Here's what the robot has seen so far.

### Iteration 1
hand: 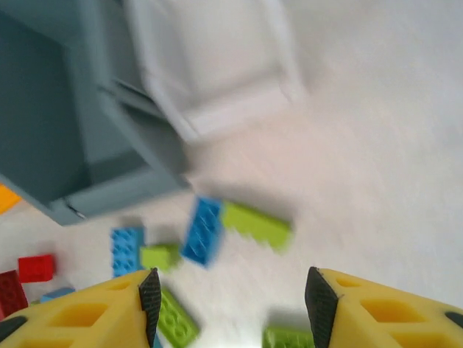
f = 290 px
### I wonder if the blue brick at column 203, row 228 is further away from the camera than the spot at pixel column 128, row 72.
yes

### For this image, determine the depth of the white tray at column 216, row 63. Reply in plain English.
It's about 30.8 centimeters away.

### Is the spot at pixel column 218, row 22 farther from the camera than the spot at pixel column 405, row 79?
yes


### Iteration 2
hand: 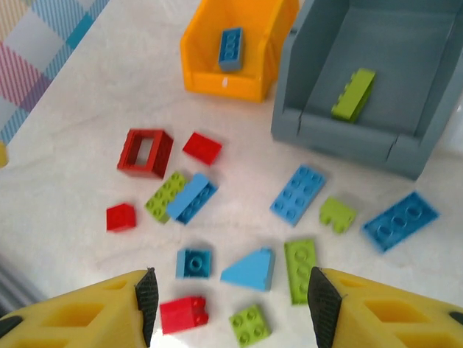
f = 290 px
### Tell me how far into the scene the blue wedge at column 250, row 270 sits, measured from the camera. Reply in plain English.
I'd estimate 29.4 centimeters.

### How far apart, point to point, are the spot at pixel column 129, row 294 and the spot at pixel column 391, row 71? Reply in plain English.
That's roughly 39.5 centimeters.

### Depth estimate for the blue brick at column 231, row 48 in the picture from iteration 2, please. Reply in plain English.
Estimated at 41.9 centimeters.

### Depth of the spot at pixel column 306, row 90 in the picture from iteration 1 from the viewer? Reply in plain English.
27.7 centimeters from the camera.

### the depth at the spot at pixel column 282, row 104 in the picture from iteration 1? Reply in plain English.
The depth is 25.2 centimeters.

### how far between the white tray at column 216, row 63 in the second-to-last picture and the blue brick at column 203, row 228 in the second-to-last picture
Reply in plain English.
roughly 17.3 centimeters

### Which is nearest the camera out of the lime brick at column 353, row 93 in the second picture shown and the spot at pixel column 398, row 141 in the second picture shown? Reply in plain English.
Looks like the spot at pixel column 398, row 141 in the second picture shown.

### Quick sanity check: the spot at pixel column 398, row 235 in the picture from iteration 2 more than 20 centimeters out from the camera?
yes

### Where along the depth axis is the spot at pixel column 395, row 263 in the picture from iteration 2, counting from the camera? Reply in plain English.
Approximately 28.5 centimeters.

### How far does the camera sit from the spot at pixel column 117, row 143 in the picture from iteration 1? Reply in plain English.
Maybe 34.1 centimeters.

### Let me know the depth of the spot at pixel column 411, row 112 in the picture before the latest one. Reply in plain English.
Approximately 24.8 centimeters.

